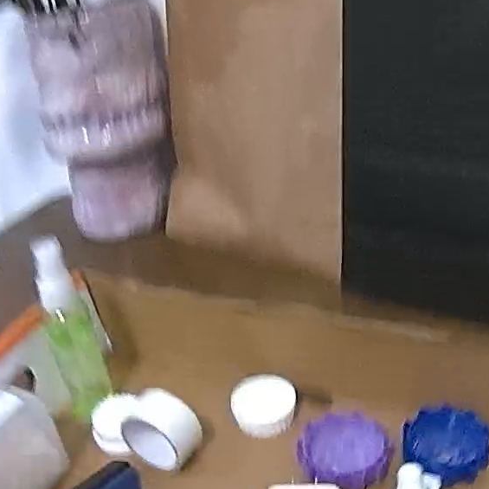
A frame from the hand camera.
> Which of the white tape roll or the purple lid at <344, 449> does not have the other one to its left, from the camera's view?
the white tape roll
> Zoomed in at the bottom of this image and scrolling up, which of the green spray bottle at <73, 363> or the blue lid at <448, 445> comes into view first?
the blue lid
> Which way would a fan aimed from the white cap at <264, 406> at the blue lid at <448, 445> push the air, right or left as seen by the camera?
right
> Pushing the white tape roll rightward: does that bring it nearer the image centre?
yes
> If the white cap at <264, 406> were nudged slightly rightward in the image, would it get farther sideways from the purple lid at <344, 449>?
no
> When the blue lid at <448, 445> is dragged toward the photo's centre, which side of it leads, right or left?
left
